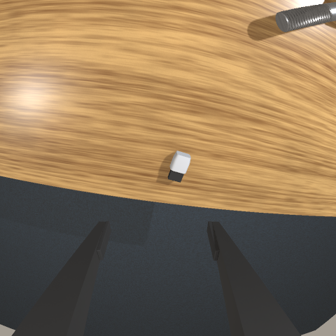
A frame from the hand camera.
The bolt at pixel (x=322, y=14) sits 13.1 centimetres from the camera.
Relative to the camera, the plug at pixel (x=178, y=166) sits at a depth of 20.9 centimetres.
From where the picture was taken, the point at (x=244, y=234) is about 155.7 centimetres away.
